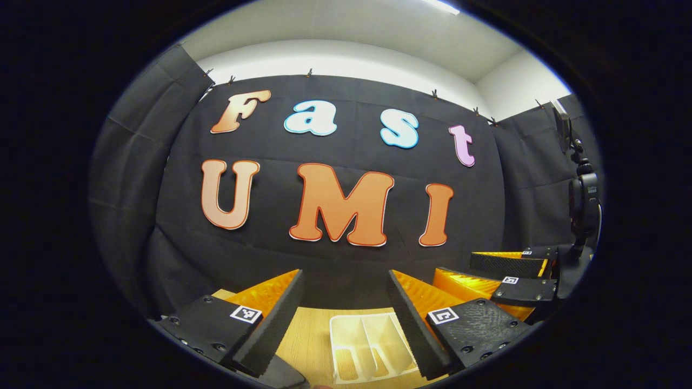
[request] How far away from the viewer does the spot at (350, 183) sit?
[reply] Roughly 0.636 metres from the viewpoint.
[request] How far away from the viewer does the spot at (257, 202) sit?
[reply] Roughly 0.610 metres from the viewpoint.
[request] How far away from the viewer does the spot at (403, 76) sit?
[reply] Roughly 0.730 metres from the viewpoint.
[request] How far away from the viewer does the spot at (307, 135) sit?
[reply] Roughly 0.642 metres from the viewpoint.
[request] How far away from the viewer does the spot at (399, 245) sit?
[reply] Roughly 0.625 metres from the viewpoint.
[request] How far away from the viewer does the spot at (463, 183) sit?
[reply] Roughly 0.691 metres from the viewpoint.
